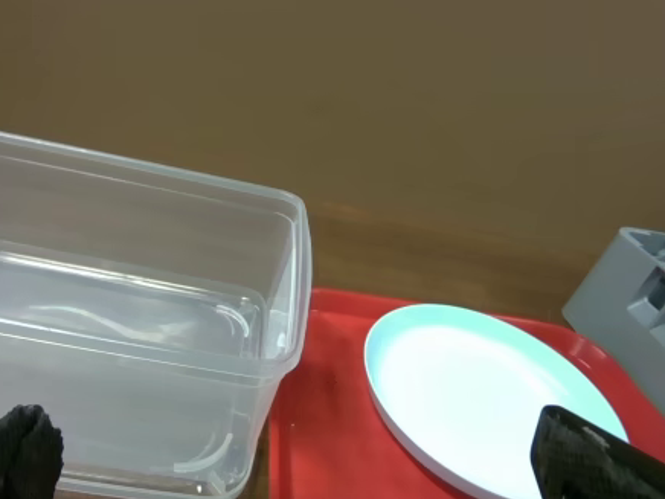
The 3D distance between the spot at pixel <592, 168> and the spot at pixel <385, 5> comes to 32.7 cm.
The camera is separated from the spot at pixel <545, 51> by 55.6 cm.
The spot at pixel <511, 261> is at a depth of 60.9 cm.
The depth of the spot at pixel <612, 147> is 62.0 cm.
